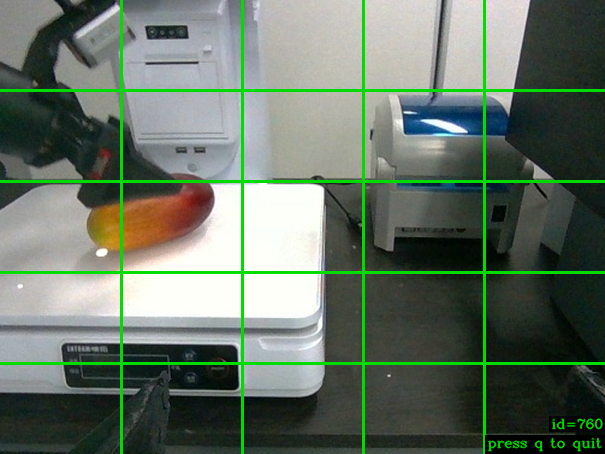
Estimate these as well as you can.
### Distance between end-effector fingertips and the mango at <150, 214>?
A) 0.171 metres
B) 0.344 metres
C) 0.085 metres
B) 0.344 metres

